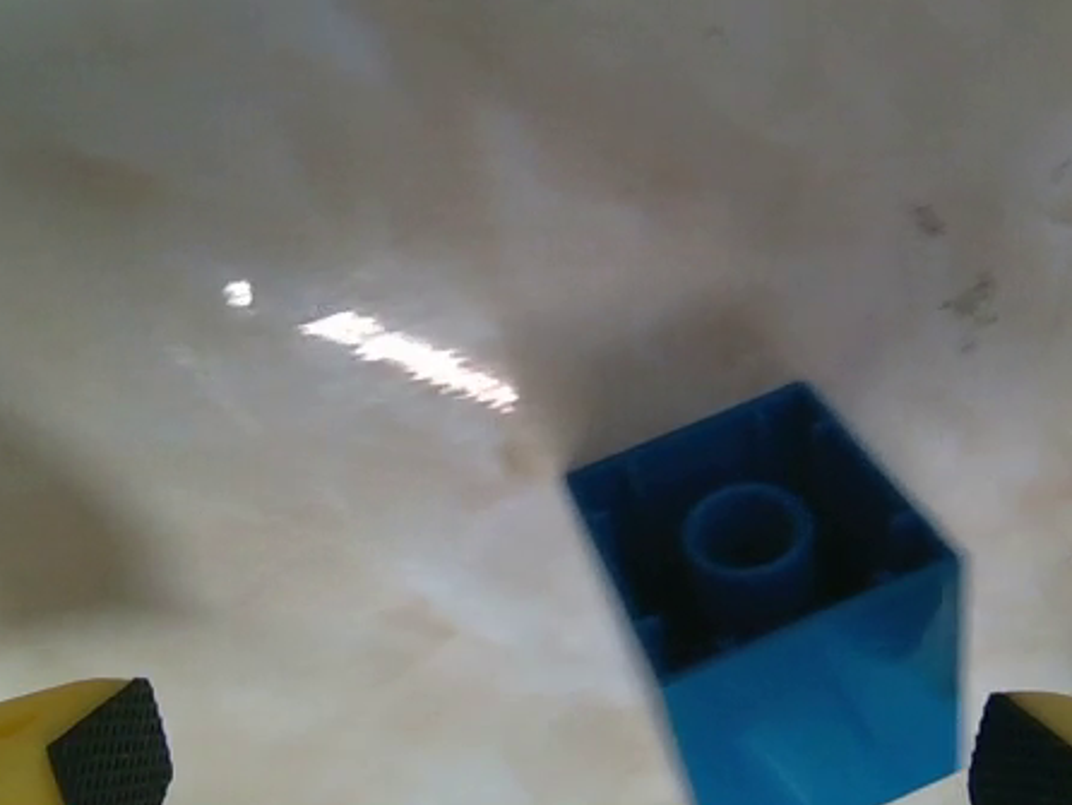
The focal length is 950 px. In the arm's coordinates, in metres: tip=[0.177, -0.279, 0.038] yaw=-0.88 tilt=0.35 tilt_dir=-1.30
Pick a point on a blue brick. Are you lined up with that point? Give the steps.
Blue brick: pixel (787, 589)
Where the gripper would land: (501, 559)
Gap right in the image ≈ 0.023 m
Gap up in the image ≈ 0.012 m, ignoring height (the point only appears below the landing spot because of the viewpoint)
Image right, in the arm's axes = (cos(yaw), sin(yaw)) = (cos(-0.88), sin(-0.88)) = (0.637, -0.771)
Image up, in the arm's axes = (-sin(yaw), cos(yaw)) = (0.771, 0.637)
Move = gap right × image right + gap up × image up = 0.023 × (0.637, -0.771) + 0.012 × (0.771, 0.637) = (0.024, -0.010) m
New position = tip + move = (0.177, -0.279) + (0.024, -0.010) = (0.201, -0.289) m
Distance to move = √(0.024² + (-0.010)²) = 0.026 m
Lined up (within 0.02 m)? 0.026 ≥ 0.02, so no
